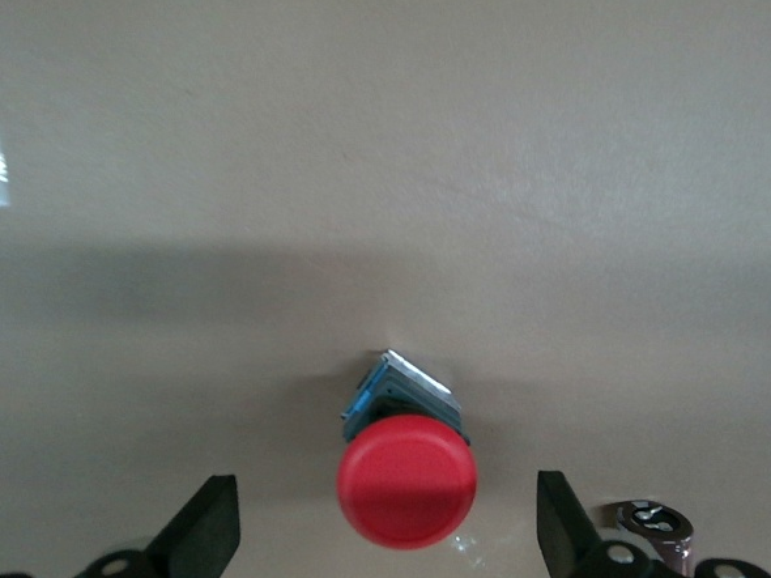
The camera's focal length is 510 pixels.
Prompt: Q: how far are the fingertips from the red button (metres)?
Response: 0.033 m

